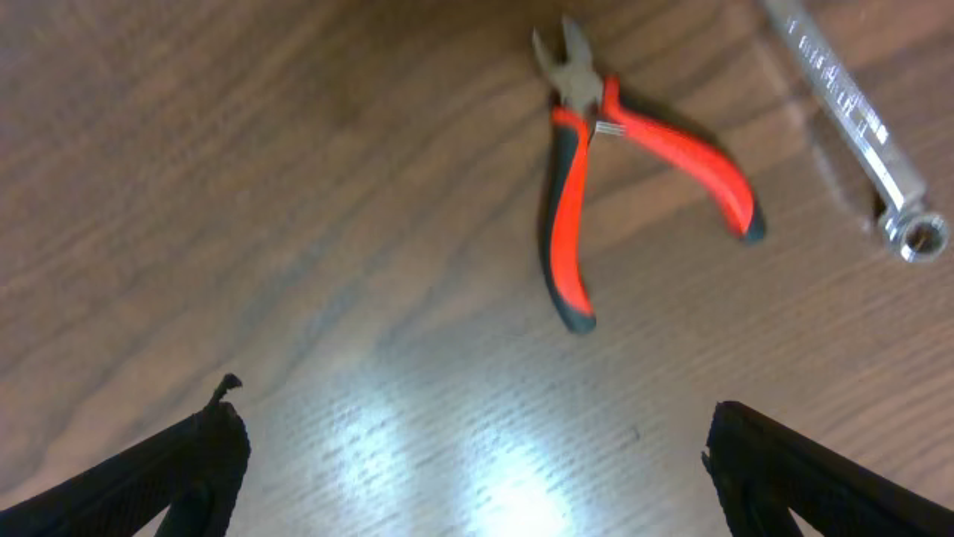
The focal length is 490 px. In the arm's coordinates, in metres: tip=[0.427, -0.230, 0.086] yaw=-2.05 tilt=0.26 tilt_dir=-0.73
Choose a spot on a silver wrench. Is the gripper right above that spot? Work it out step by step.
Silver wrench: at (915, 231)
Going straight down, the gripper lands at: (457, 313)
Error right in the picture: about 0.175 m
Error up in the picture: about 0.034 m
Picture right, in the arm's axes = (cos(yaw), sin(yaw)) = (cos(-2.05), sin(-2.05)) = (-0.461, -0.887)
Picture up, in the arm's axes = (-sin(yaw), cos(yaw)) = (0.887, -0.461)
Move = error right * picture right + error up * picture up = 0.175 * (-0.461, -0.887) + 0.034 * (0.887, -0.461) = (-0.051, -0.171) m
New position = tip + move = (0.427, -0.230) + (-0.051, -0.171) = (0.376, -0.401) m
Distance to move = sqrt((-0.051)^2 + (-0.171)^2) = 0.178 m
Lined up (within 0.02 m)? 0.178 >= 0.02, so no
